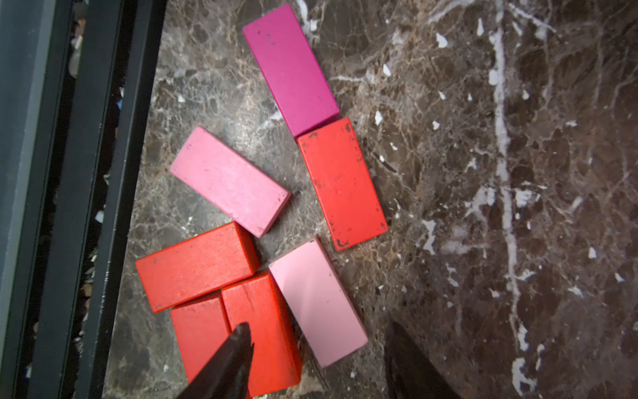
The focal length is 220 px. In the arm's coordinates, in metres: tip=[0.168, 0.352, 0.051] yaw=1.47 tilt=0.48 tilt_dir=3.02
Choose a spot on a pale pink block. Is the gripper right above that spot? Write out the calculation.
Pale pink block: pixel (317, 304)
Going straight down, the gripper lands at: (317, 305)
Gap right in the picture ≈ 0.001 m
Gap up in the picture ≈ 0.001 m
Picture right, in the arm's axes = (cos(yaw), sin(yaw)) = (cos(1.47), sin(1.47)) = (0.101, 0.995)
Picture up, in the arm's axes = (-sin(yaw), cos(yaw)) = (-0.995, 0.101)
Move = gap right × picture right + gap up × picture up = 0.001 × (0.101, 0.995) + 0.001 × (-0.995, 0.101) = (-0.001, 0.001) m
Goal = tip + move = (0.168, 0.352) + (-0.001, 0.001) = (0.167, 0.353) m
Distance to move = √((-0.001)² + 0.001²) = 0.001 m
Lined up (within 0.02 m)? 0.001 < 0.02, so yes
